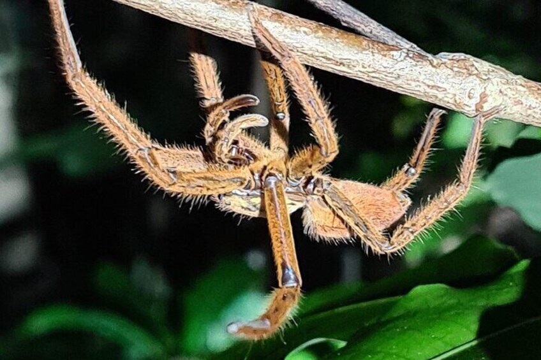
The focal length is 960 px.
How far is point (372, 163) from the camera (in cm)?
20.5
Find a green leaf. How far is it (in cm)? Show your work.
Pixel: (430, 272)
Edge pixels: (300, 310), (513, 251)
Size in the image = √((513 - 300)² + (310 - 251)²) = 221 px
Actual size ≈ 3.6 cm
Distance = focal length · actual size / size in the image = 960 · 3.6 / 221 = 15.6 cm
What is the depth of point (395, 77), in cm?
12.6
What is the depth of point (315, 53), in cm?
12.5
